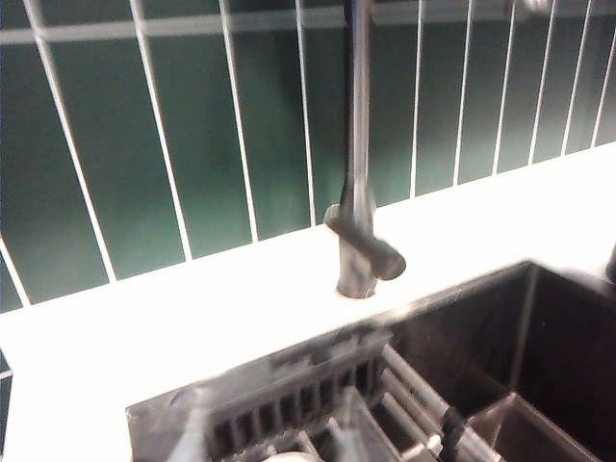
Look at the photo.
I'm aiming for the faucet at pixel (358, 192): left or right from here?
The lateral correction needed for the faucet at pixel (358, 192) is to the right.
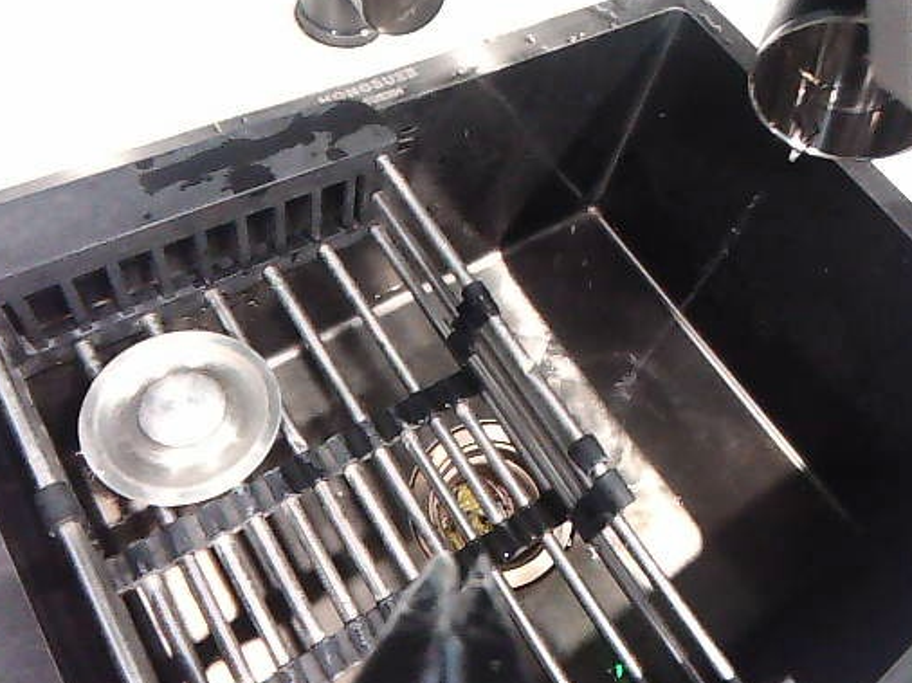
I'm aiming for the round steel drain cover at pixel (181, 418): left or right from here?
The lateral correction needed for the round steel drain cover at pixel (181, 418) is to the left.
